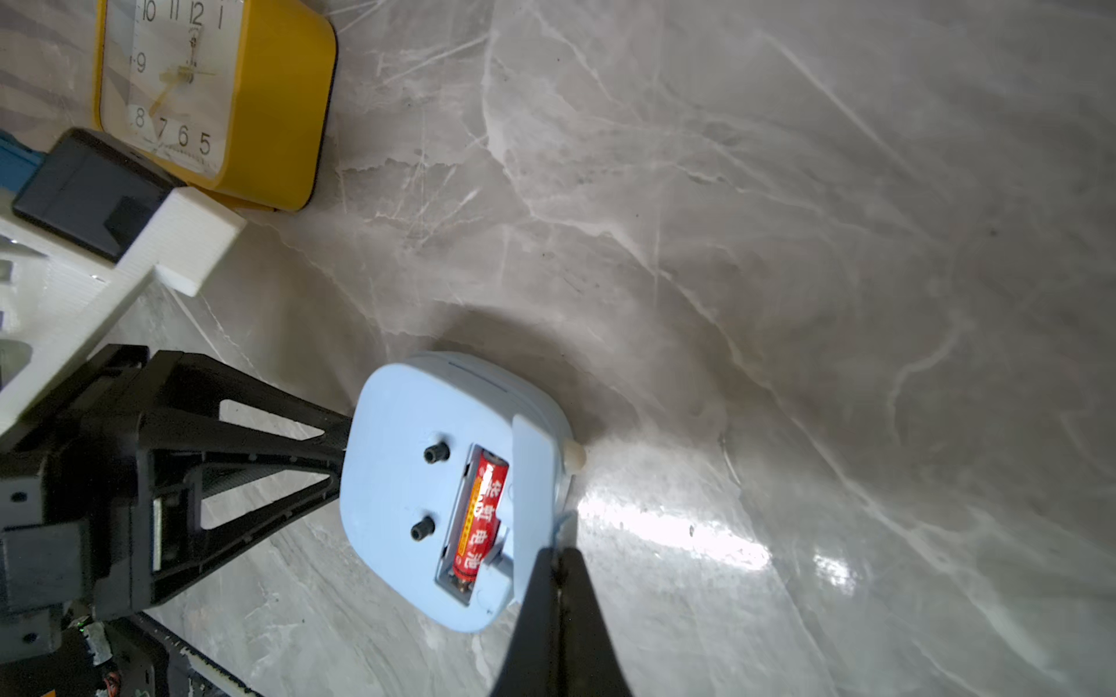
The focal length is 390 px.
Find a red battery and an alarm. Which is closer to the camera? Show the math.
Red battery: at (478, 531), depth ≈ 14.1 cm
Alarm: at (211, 74), depth ≈ 20.7 cm
Compare the depths: 14.1 < 20.7
Answer: red battery
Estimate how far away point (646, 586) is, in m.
0.160
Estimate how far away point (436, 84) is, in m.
0.186
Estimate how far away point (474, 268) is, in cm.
18.3
